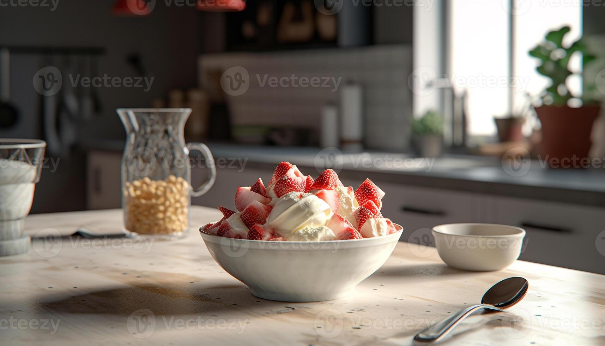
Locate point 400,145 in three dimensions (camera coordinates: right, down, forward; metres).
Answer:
(0.49, -0.14, 3.29)

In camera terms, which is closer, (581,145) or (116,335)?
(116,335)

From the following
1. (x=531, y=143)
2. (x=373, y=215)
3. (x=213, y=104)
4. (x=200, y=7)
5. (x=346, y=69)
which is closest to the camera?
(x=373, y=215)

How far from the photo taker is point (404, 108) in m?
3.25

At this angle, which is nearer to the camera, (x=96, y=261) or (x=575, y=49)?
(x=96, y=261)

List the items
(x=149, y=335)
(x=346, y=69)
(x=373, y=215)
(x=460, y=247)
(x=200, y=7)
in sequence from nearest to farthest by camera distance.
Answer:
(x=149, y=335), (x=373, y=215), (x=460, y=247), (x=200, y=7), (x=346, y=69)

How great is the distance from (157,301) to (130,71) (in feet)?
11.6

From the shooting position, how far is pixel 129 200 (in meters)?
1.39

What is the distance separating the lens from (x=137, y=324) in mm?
799

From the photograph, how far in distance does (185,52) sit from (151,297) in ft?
12.2

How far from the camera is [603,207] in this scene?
184cm

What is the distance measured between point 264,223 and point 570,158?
1.92 m

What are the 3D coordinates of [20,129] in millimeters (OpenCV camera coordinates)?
(-1659, -254, 3859)

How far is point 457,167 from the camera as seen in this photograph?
115 inches

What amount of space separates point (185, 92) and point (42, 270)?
3354 mm

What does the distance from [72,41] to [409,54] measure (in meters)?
2.10

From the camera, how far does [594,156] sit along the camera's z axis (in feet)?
8.28

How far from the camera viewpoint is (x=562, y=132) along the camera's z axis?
246 cm

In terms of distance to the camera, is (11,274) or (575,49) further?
(575,49)

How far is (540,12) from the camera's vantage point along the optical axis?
2.81 m

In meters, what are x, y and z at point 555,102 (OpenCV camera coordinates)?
(0.95, -0.26, 2.46)

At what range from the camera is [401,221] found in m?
2.37

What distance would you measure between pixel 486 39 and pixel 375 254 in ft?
8.02
